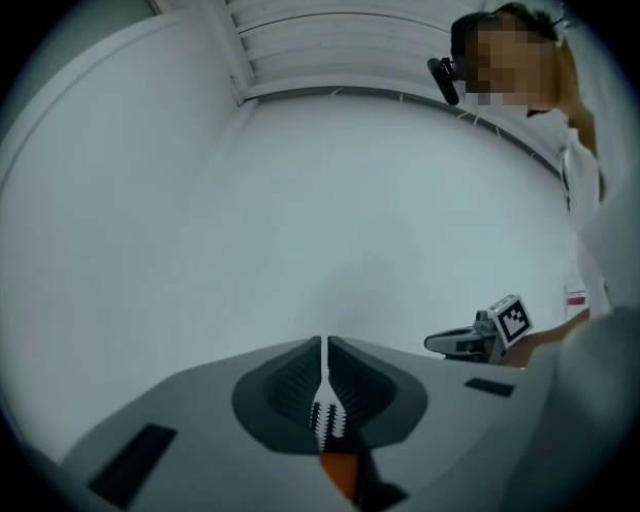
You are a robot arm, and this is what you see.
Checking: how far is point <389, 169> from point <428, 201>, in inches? Straight line: 10 inches.
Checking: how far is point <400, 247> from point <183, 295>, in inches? Straight line: 42 inches.
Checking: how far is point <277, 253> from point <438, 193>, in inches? Straight line: 34 inches.
